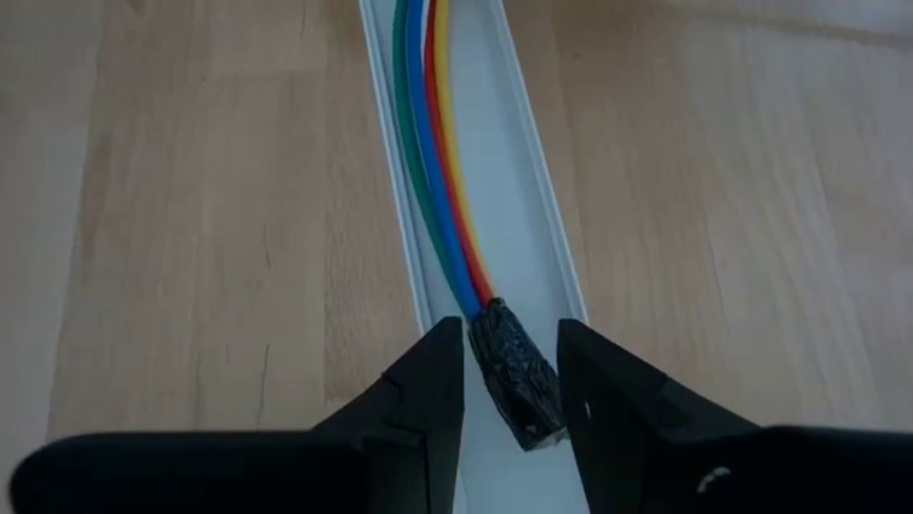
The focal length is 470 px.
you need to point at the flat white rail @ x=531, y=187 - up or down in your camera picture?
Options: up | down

up

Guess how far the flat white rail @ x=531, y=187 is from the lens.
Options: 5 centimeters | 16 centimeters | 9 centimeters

16 centimeters

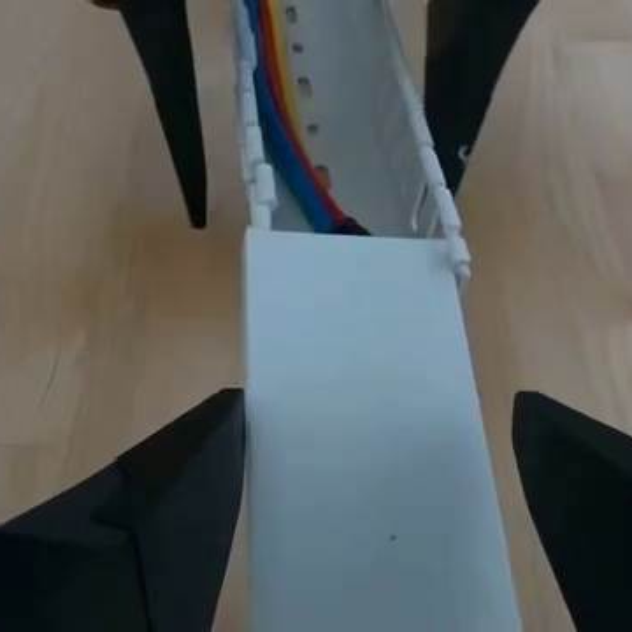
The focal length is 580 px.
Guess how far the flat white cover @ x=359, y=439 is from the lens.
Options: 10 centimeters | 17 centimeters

10 centimeters

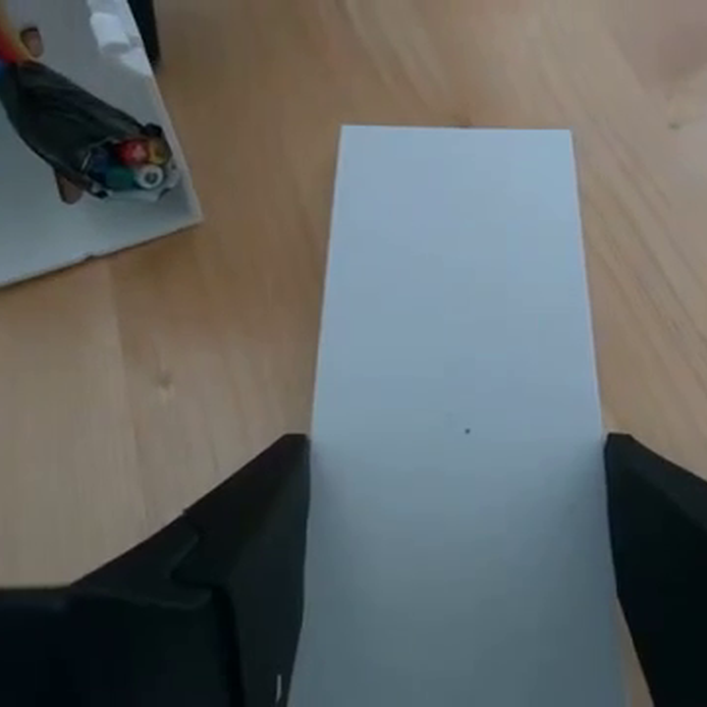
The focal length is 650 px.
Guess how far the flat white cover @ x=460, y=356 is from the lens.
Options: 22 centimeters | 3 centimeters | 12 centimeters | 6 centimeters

12 centimeters

